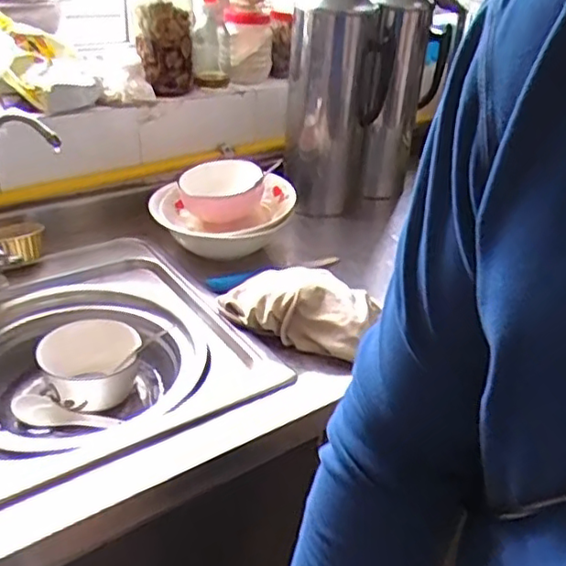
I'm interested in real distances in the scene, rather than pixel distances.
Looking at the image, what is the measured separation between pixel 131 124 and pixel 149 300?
0.283 metres

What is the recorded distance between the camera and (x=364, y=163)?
1.084 metres

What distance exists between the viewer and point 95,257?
894mm

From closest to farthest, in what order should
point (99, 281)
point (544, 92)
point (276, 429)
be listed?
point (544, 92) < point (276, 429) < point (99, 281)

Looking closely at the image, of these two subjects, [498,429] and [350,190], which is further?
[350,190]

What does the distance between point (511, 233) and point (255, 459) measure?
46.3 centimetres

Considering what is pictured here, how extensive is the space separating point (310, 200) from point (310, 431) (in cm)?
47.8

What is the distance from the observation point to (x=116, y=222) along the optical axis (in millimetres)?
1003

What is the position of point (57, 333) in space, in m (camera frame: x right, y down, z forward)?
(-0.261, 0.059, 0.751)

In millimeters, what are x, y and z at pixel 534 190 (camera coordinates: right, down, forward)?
(89, -33, 223)

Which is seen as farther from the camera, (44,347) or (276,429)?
(44,347)

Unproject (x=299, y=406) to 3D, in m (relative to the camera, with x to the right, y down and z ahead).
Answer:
(0.016, 0.125, 0.654)

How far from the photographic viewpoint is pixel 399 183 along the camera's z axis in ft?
3.861

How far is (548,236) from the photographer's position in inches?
8.66

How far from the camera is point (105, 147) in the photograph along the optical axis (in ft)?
3.002

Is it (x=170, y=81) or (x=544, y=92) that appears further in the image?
(x=170, y=81)

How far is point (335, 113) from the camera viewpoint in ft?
3.258

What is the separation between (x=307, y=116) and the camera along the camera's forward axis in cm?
103.9

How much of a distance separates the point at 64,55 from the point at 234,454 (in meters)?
0.640

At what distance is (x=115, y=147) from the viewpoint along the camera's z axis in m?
0.925

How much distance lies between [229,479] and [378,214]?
65.7 centimetres

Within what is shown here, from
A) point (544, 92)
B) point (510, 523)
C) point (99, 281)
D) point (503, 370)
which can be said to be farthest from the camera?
point (99, 281)

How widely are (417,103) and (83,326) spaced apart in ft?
2.281
